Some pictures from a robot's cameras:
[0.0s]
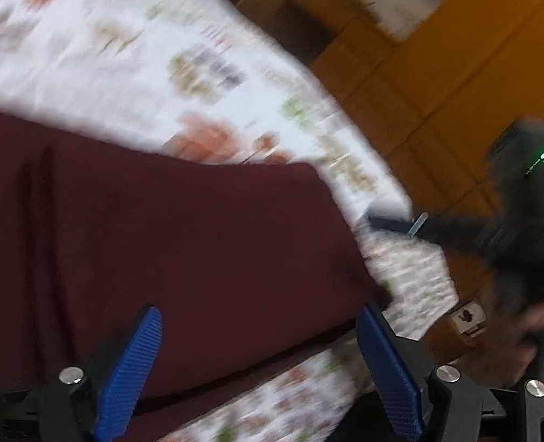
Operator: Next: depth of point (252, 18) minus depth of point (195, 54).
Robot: Roughly 1.628 meters.
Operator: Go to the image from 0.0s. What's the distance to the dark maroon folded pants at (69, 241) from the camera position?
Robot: About 0.153 meters.
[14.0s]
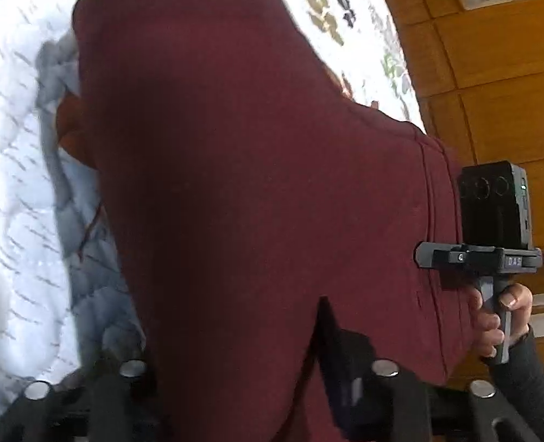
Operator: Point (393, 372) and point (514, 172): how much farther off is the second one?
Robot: 0.175 meters.
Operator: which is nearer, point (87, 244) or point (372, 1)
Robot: Point (87, 244) is nearer the lens.
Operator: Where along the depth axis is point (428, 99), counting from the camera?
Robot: Around 1.410 meters.
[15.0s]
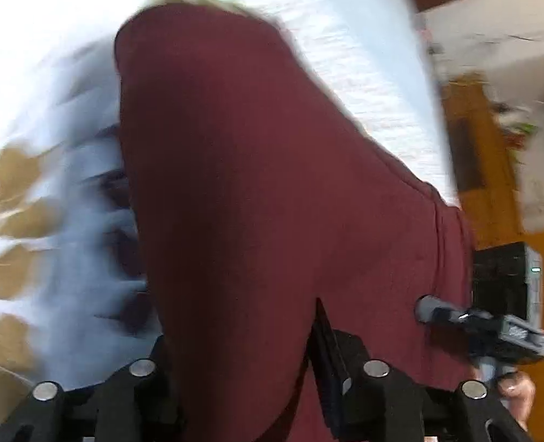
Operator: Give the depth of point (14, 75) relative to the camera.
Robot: Depth: 0.096 meters.
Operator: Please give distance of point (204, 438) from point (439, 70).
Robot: Estimated: 2.439 meters.
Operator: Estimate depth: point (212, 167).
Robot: 0.102 meters, roughly.
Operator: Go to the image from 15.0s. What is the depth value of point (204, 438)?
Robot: That's 0.084 meters.
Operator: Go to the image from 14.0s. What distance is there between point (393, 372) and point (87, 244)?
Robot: I'd say 0.097 meters.
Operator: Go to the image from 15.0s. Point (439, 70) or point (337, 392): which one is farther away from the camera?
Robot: Point (439, 70) sits farther back.
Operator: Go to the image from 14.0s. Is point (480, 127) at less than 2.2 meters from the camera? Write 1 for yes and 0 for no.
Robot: 1
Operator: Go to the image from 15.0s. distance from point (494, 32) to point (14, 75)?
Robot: The distance is about 2.492 meters.
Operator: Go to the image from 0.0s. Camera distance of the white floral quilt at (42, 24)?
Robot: The depth is 0.266 meters.
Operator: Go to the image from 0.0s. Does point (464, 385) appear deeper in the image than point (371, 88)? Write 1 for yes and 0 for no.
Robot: 0
